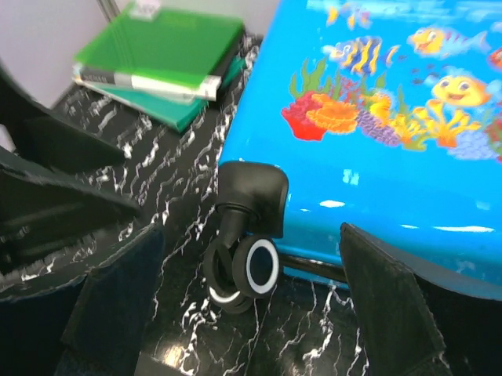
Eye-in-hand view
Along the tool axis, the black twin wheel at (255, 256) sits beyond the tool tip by 1.7 in.
